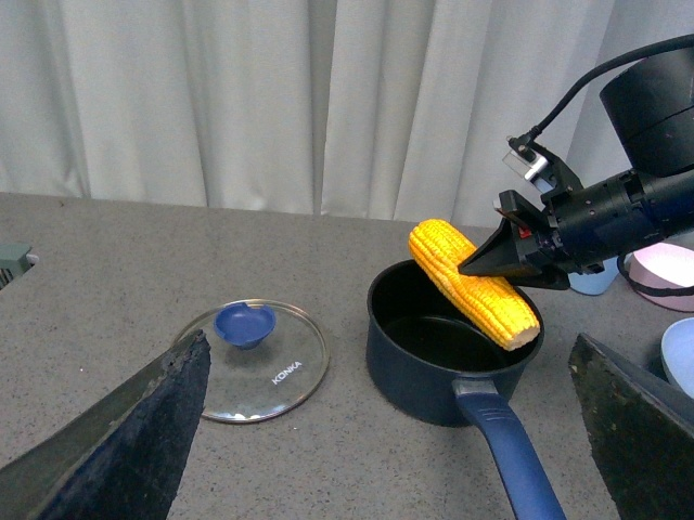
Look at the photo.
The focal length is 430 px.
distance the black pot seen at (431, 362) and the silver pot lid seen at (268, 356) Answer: 0.175 meters.
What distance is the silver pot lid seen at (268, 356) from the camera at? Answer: 0.465 meters.
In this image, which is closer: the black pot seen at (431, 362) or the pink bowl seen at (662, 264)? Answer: The black pot.
